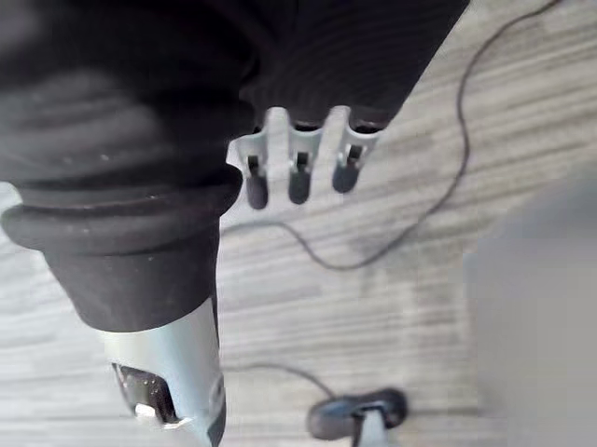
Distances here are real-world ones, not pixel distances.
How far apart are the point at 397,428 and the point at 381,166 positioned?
46.7cm

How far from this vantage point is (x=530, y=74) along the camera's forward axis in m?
0.479

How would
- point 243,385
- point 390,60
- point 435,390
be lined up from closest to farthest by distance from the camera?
point 390,60 < point 435,390 < point 243,385

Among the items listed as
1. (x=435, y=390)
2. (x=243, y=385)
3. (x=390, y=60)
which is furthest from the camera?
(x=243, y=385)

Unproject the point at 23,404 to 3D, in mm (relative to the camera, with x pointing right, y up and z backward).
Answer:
(-770, -495, -801)

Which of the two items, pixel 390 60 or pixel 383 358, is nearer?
pixel 390 60

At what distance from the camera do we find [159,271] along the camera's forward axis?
0.072 meters

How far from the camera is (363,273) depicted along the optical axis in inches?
20.76

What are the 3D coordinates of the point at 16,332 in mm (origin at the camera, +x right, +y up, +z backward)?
(-825, -299, -843)

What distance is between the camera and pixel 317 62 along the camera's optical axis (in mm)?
64

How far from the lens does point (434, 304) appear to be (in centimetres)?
48.5

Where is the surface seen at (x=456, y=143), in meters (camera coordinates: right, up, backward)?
(0.297, 0.161, -0.502)

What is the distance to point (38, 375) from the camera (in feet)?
2.592

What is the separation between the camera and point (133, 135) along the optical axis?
47 millimetres

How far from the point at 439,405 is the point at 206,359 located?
0.496m

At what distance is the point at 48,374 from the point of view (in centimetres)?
77.7

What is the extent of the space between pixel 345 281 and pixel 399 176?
0.222m

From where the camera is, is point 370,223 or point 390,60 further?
point 370,223

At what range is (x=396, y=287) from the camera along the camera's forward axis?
0.506 m

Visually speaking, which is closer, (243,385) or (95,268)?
(95,268)

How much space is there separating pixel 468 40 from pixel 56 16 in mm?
671

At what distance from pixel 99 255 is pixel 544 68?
69.3 cm

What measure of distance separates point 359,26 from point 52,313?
104.2 cm
